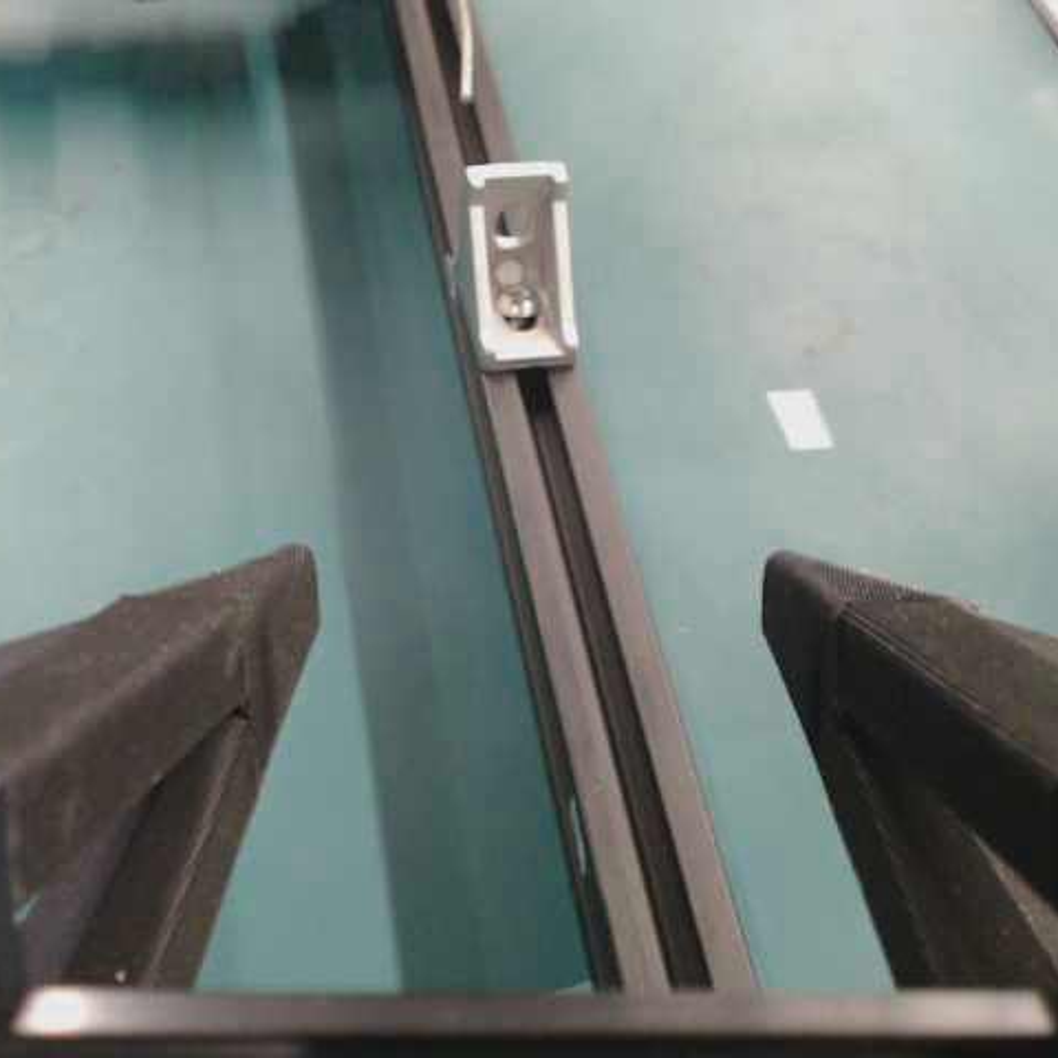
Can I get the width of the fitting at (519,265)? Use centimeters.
1.9

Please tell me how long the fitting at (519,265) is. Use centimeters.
3.8

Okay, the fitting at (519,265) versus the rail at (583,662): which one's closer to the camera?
rail

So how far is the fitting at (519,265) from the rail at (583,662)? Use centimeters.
8.9

